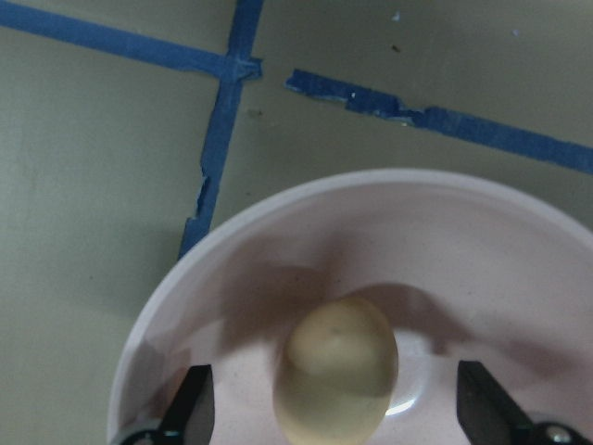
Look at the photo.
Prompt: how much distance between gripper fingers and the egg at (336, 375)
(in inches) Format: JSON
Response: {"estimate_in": 0.9}

